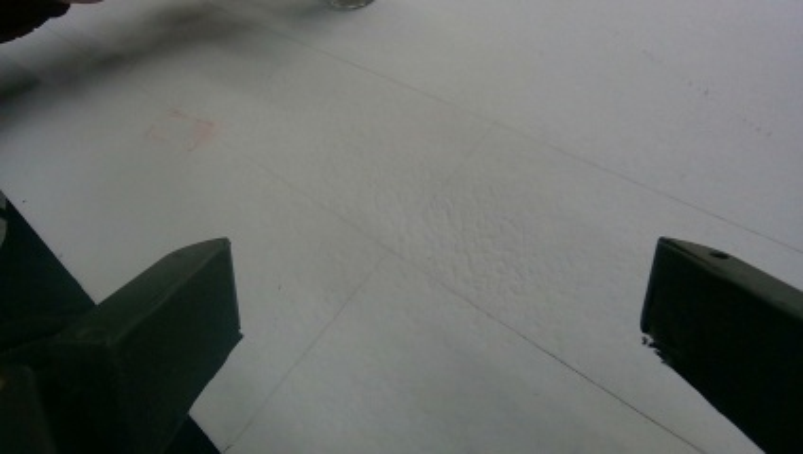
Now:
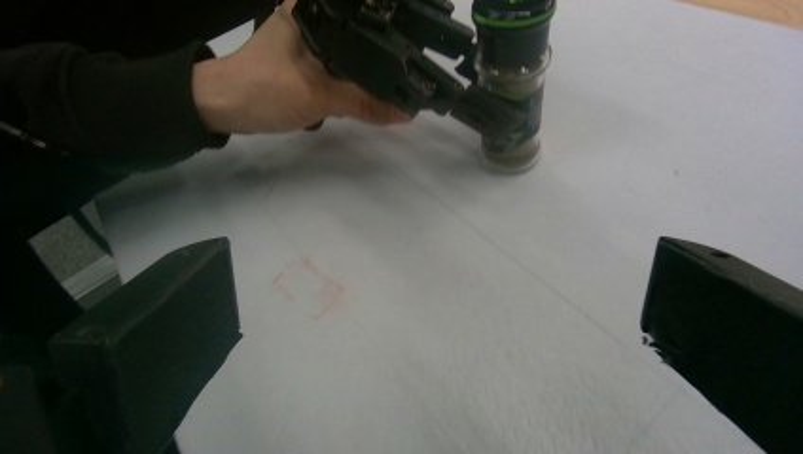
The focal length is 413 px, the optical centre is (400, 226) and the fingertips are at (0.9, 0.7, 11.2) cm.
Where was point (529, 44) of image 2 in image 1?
out of view
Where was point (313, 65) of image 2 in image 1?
out of view
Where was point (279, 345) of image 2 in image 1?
[158, 178]
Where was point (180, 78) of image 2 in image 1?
out of view
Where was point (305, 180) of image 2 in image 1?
[167, 51]
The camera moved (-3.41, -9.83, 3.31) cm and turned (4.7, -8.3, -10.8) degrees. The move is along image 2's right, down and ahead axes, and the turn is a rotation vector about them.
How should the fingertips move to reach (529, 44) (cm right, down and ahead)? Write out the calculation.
In image 1: out of view, so can't triangulate
Depth by eye ≈ 20.3 cm
Right of the camera = (x - centre x) * depth / focal length = (529 - 400) * 20.3 / 413 = 6.3 cm
Down from the camera = (y - centre y) * depth / focal length = (44 - 226) * 20.3 / 413 = -8.9 cm
From the fingertips = (right, down, depth) - fingertips = (6.3, -8.9, 20.3) - (0.9, 0.7, 11.2) = (5.4, -9.6, 9.1) cm
Between the fingers? no
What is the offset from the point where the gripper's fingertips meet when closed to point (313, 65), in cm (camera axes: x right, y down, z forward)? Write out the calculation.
In image 1: out of view, so can't triangulate
Depth by eye ≈ 23.2 cm
Right of the camera = (x - centre x) * depth / focal length = (313 - 400) * 23.2 / 413 = -4.9 cm
Down from the camera = (y - centre y) * depth / focal length = (65 - 226) * 23.2 / 413 = -9.0 cm
From the fingertips = (right, down, depth) - fingertips = (-4.9, -9.0, 23.2) - (0.9, 0.7, 11.2) = (-5.8, -9.7, 12.0) cm
Between the fingers? no
